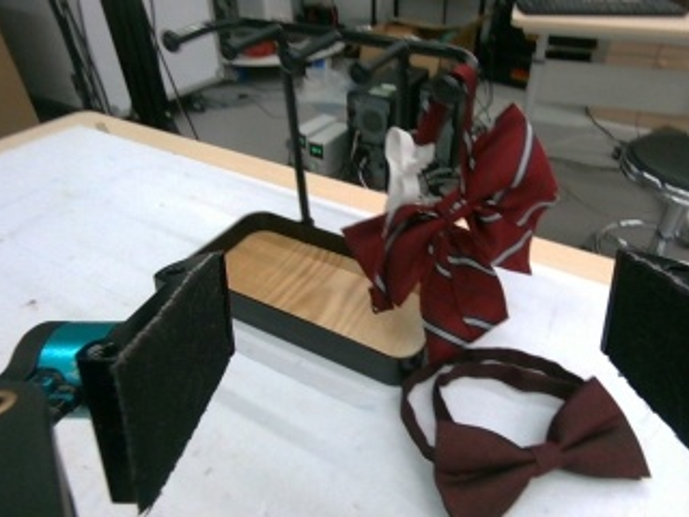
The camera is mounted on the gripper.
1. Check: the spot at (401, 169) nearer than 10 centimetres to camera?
No
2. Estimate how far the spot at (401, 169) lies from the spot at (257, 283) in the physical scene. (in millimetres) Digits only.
167
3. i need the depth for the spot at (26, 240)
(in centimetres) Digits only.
45.1
